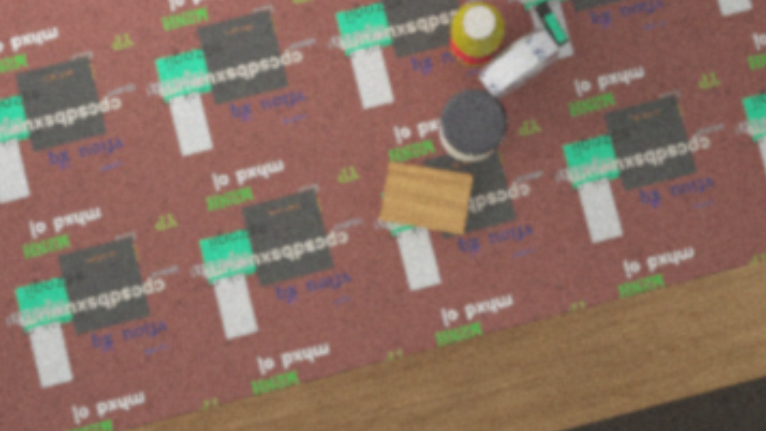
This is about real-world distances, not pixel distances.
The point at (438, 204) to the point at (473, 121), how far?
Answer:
0.139m.
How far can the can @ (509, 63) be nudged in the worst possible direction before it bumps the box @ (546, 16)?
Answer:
0.008m.
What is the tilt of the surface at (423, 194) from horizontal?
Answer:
0 degrees.
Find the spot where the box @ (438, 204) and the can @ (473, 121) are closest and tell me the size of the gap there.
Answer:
0.014m.
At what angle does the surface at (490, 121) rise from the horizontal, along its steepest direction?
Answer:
1 degree.
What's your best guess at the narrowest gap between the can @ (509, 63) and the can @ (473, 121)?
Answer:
0.007m.
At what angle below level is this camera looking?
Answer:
86 degrees.
